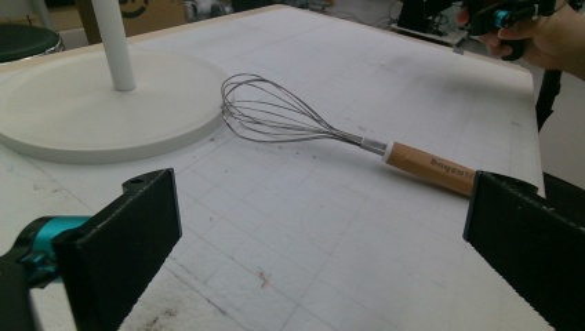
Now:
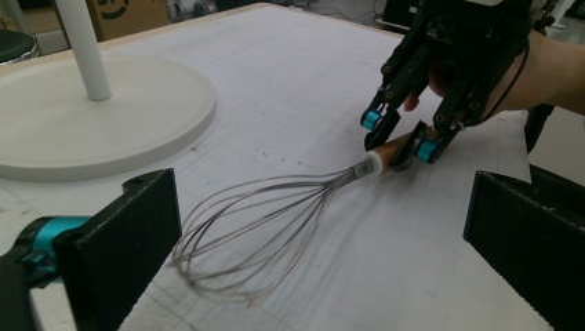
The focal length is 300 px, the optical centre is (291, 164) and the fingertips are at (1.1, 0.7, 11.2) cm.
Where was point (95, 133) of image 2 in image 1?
[121, 120]
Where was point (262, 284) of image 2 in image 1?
[276, 267]
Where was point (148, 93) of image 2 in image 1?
[170, 85]
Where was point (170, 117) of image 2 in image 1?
[191, 109]
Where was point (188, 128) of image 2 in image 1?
[207, 120]
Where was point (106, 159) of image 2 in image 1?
[131, 145]
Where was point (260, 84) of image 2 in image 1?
[276, 81]
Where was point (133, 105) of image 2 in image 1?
[156, 96]
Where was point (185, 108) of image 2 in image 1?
[205, 100]
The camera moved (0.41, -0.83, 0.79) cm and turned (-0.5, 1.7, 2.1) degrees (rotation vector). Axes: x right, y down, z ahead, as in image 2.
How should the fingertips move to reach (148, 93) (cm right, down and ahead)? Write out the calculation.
Match in image 1: (170, 85)
Lens distortion: small
Corrected for the turn = (170, 85) rotated by (0.5, -1.7, -2.1) degrees = (156, 86)
Parallax in x = 156 - 148 = 8 px, too small to triangulate
Depth by eye ≈ 29.2 cm
Right of the camera = (x - centre x) · depth / focal length = (148 - 291) · 29.2 / 300 = -13.9 cm
Down from the camera = (y - centre y) · depth / focal length = (93 - 164) · 29.2 / 300 = -6.9 cm
From the fingertips = (right, down, depth) - fingertips = (-13.9, -6.9, 29.2) - (1.1, 0.7, 11.2) = (-15.0, -7.6, 18.0) cm
Between the fingers? no
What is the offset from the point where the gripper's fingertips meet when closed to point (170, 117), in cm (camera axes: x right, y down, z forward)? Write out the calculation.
Match in image 1: (191, 109)
Lens distortion: small
Corrected for the turn = (191, 109) rotated by (0.5, -1.7, -2.1) degrees = (179, 110)
Parallax in x = 179 - 170 = 9 px, too small to triangulate
Depth by eye ≈ 26.2 cm
Right of the camera = (x - centre x) · depth / focal length = (170 - 291) · 26.2 / 300 = -10.6 cm
Down from the camera = (y - centre y) · depth / focal length = (117 - 164) · 26.2 / 300 = -4.1 cm
From the fingertips = (right, down, depth) - fingertips = (-10.6, -4.1, 26.2) - (1.1, 0.7, 11.2) = (-11.7, -4.8, 15.0) cm
Between the fingers? no
